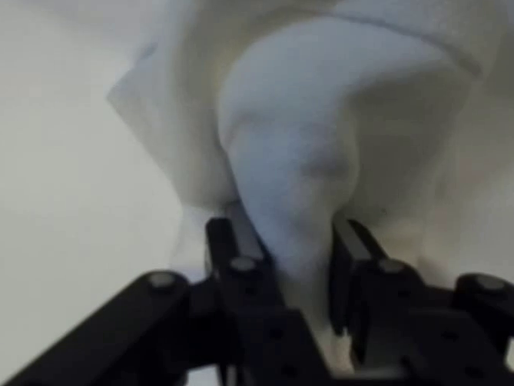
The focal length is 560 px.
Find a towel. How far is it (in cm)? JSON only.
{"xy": [287, 101], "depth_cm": 14.4}
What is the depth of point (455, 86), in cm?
14.9
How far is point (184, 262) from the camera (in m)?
0.21
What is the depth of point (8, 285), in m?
0.24
